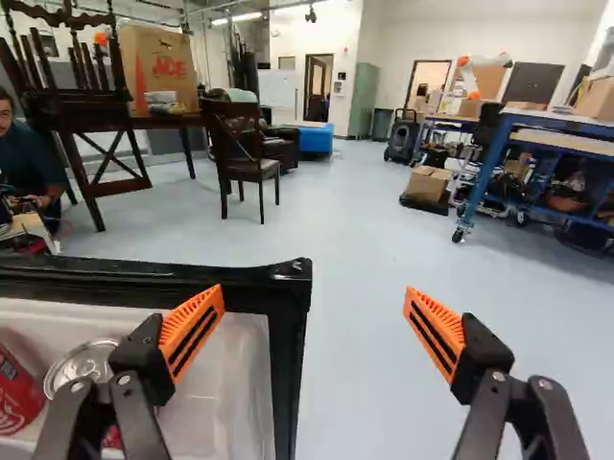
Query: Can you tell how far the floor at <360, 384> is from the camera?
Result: 2.9 feet
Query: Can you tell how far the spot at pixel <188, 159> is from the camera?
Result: 9.0 feet
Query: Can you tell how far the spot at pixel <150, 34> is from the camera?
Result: 5.8 feet
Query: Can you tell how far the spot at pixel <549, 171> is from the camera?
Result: 5.3 feet
